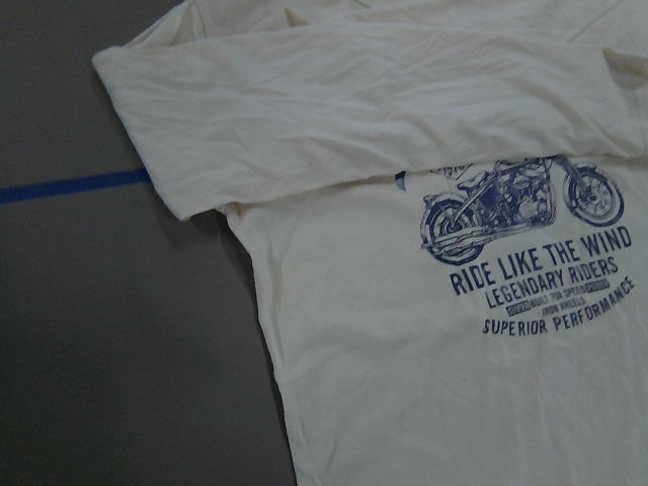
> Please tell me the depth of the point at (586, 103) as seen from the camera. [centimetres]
~38.6 centimetres
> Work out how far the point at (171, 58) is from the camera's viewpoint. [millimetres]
~334 millimetres
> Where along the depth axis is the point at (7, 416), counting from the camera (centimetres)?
~26.9 centimetres
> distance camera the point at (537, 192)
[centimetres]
~35.9 centimetres
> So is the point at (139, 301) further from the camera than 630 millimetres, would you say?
no
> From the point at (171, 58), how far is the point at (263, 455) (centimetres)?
~27.5 centimetres
